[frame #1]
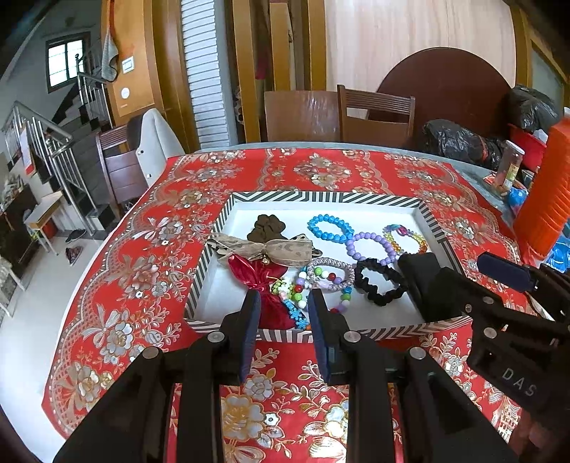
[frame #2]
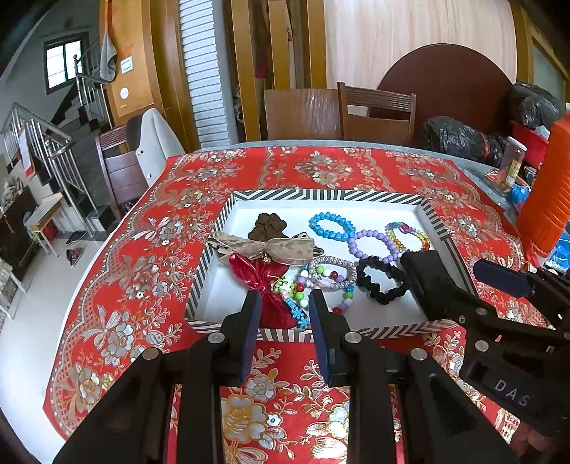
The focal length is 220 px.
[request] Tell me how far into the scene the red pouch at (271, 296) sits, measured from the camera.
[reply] Roughly 0.222 m.
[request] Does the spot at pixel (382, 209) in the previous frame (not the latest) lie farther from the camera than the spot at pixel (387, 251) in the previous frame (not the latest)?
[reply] Yes.
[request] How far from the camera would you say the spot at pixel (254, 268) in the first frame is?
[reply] Roughly 0.244 m from the viewpoint.
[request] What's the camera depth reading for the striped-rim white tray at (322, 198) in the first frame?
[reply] Depth: 0.345 m.
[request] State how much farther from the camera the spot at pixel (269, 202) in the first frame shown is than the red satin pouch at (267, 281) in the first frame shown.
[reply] Looks like 0.116 m.
